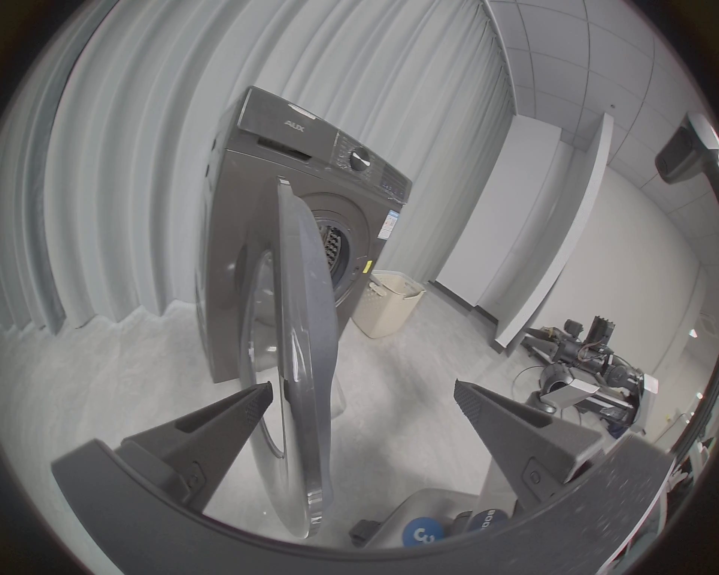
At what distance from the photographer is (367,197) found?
53.6 centimetres

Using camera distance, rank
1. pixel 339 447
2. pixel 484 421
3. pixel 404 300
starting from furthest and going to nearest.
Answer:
pixel 404 300 > pixel 339 447 > pixel 484 421

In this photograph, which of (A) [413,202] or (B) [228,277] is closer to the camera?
(B) [228,277]

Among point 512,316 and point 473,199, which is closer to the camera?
point 512,316

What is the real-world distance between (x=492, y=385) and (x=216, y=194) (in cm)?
181.1

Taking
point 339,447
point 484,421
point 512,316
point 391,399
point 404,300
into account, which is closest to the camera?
point 484,421

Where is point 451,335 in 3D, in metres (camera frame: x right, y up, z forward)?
(0.851, -0.439, 1.647)

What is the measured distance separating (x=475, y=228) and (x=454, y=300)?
1.061 meters

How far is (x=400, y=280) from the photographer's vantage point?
1380 mm

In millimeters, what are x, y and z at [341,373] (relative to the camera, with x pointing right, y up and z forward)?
(-77, -399, 849)

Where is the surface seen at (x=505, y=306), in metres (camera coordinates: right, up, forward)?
(2.106, -0.270, 2.364)

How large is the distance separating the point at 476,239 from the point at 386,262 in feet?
5.508

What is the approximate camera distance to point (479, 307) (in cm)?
264.6

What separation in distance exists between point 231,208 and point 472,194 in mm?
2556

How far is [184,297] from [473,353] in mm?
2063

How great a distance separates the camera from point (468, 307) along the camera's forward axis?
8.448ft

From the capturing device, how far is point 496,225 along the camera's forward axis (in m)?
2.217

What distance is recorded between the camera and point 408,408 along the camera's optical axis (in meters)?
0.804

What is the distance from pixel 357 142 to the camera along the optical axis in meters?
0.414

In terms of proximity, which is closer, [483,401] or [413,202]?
[483,401]

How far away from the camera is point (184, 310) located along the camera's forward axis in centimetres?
72.6

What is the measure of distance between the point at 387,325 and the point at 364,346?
18.8 centimetres

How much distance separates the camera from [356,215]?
0.566 meters
